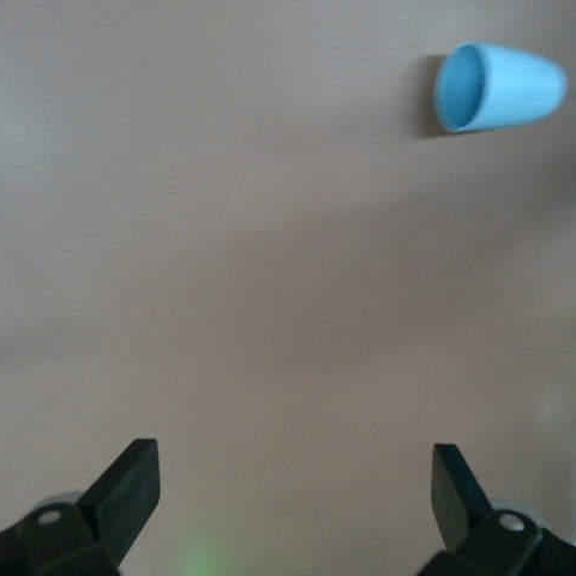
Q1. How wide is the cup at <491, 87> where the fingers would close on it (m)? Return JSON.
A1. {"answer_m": 0.072}

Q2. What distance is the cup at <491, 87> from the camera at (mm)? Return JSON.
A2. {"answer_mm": 423}

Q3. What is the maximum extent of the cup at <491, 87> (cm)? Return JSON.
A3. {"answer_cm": 14.0}

